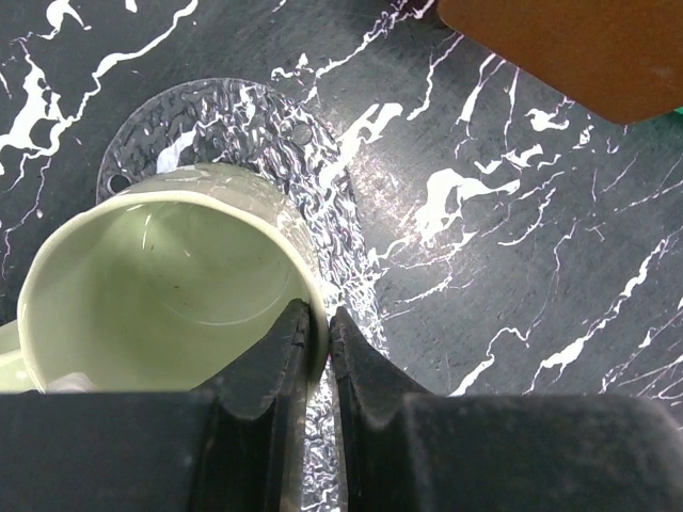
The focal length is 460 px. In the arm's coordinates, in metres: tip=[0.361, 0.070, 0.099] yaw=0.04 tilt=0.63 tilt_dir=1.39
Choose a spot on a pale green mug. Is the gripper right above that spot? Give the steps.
Pale green mug: pixel (165, 277)
Going straight down, the gripper lands at: (294, 253)
Gap right in the image ≈ -0.057 m
Gap up in the image ≈ -0.003 m
Image right, in the arm's axes = (cos(yaw), sin(yaw)) = (cos(0.04), sin(0.04)) = (0.999, 0.040)
Image up, in the arm's axes = (-sin(yaw), cos(yaw)) = (-0.040, 0.999)
Move = gap right × image right + gap up × image up = -0.057 × (0.999, 0.040) + (-0.003) × (-0.040, 0.999) = (-0.057, -0.005) m
Target = tip + move = (0.361, 0.070) + (-0.057, -0.005) = (0.304, 0.065) m
Distance to move = √((-0.057)² + (-0.005)²) = 0.057 m
Lined up (within 0.02 m)? 0.057 ≥ 0.02, so no
